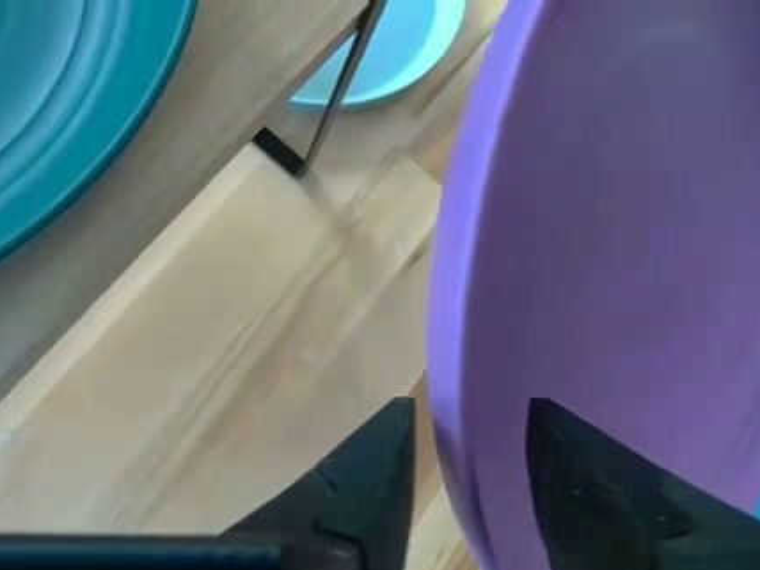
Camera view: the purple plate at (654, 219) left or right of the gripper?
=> Right, judging by the image.
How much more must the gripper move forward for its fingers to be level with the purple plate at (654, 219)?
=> About 5.1 cm, forward only.
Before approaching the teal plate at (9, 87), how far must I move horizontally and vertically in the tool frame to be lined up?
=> To line the gripper up with the teal plate at (9, 87) in its own frame, it should move 9.8 cm left and 6.1 cm up.
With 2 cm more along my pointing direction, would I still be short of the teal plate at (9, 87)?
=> Yes.
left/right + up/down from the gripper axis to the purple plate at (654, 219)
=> Move the gripper 4.8 cm right and 3.1 cm up.
